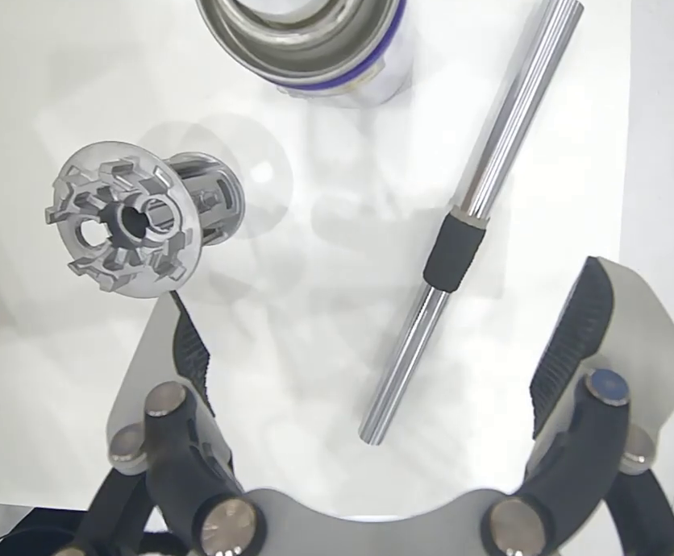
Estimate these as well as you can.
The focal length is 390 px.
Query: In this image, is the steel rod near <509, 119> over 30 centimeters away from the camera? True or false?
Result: false
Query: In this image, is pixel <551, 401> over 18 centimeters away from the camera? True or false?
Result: false
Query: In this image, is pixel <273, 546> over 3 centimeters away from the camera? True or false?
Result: true
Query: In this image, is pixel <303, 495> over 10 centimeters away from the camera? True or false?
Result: true
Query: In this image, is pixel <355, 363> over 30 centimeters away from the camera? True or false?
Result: false
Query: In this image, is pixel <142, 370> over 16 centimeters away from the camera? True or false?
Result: false
